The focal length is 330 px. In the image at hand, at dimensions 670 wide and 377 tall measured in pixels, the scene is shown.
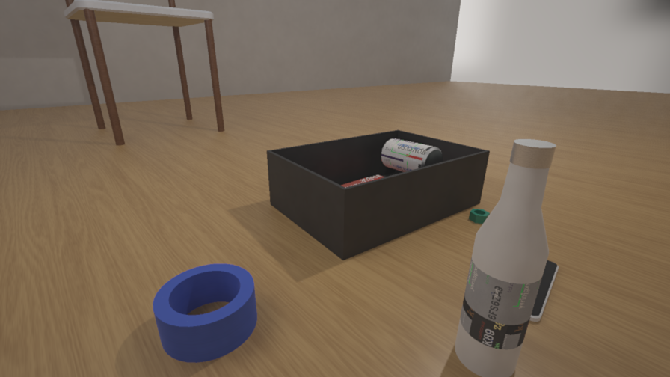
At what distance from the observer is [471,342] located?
323mm

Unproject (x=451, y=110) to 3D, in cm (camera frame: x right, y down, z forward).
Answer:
(73.8, -49.6, 206.9)

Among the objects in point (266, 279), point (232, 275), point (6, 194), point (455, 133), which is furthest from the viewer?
point (455, 133)

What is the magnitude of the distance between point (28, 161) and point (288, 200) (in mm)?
905

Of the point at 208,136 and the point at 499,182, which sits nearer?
the point at 499,182

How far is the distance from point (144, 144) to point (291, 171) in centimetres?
86.0

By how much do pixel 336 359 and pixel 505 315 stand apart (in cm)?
17.3

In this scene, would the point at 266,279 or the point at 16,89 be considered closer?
the point at 266,279

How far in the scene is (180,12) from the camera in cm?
117.6

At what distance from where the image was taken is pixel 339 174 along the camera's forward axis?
78.8 centimetres

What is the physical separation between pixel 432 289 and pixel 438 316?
0.167 ft

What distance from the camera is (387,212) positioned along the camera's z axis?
1.770 feet

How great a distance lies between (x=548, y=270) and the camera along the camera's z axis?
0.48 m

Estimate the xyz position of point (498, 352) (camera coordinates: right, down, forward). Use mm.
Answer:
(155, 156, 310)

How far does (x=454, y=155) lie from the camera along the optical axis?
740 mm

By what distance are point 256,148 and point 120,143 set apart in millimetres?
495

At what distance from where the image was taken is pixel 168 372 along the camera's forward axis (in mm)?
327

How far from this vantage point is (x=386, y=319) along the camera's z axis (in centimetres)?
39.6

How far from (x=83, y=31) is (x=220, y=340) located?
2.54 metres

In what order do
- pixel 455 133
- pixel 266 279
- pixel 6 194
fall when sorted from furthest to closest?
pixel 455 133 > pixel 6 194 > pixel 266 279

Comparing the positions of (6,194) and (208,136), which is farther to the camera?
(208,136)

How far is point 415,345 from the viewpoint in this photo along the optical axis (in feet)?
1.18

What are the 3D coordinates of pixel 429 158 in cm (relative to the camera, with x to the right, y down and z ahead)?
(18.8, -5.9, 64.7)
